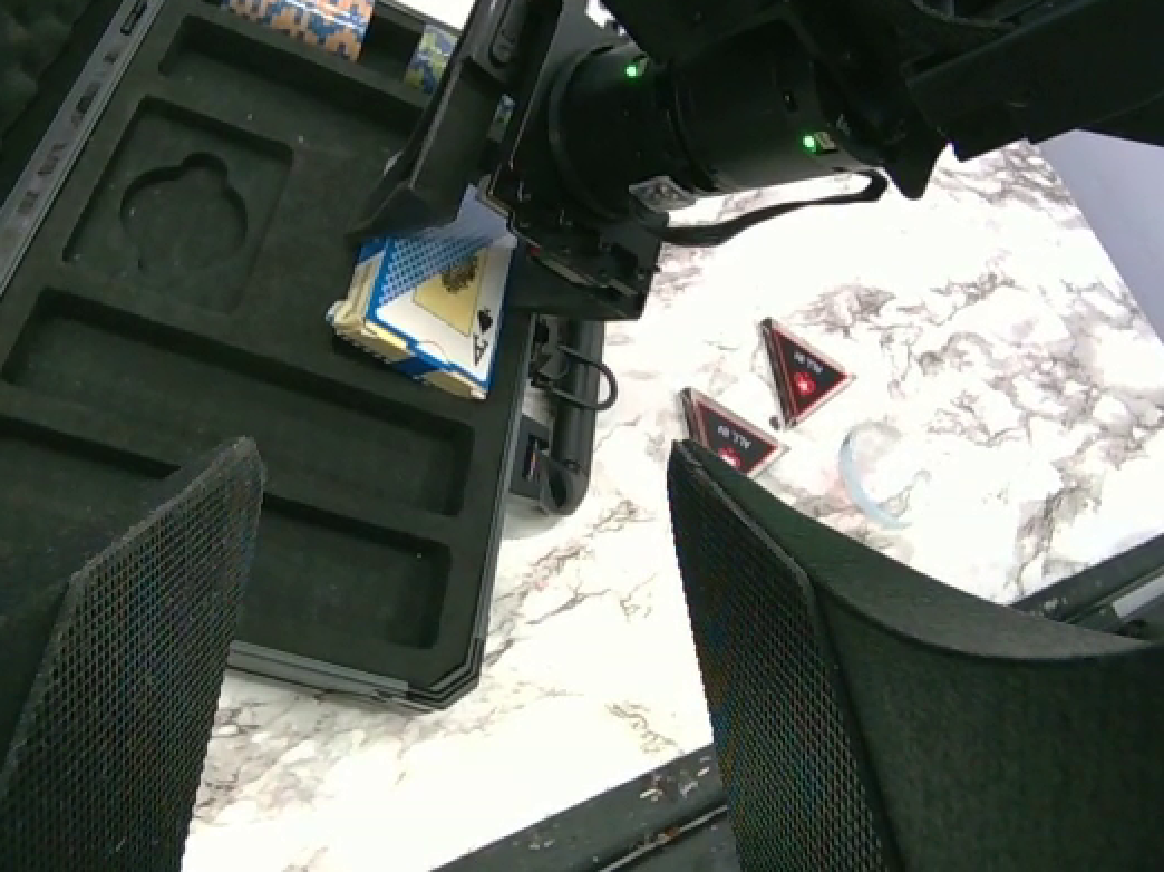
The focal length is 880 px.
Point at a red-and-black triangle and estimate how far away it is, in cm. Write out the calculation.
Position in the image: (714, 427)
Edges: (682, 407), (769, 462)
Size in pixels = √((769 − 682)² + (462 − 407)²) = 103 px
Actual size ≈ 5.8 cm
Distance from the camera = focal length × actual size ÷ size in pixels = 880 × 5.8 ÷ 103 = 49.6 cm
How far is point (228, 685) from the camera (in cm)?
33.2
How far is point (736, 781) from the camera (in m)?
0.11
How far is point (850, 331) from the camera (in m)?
0.57
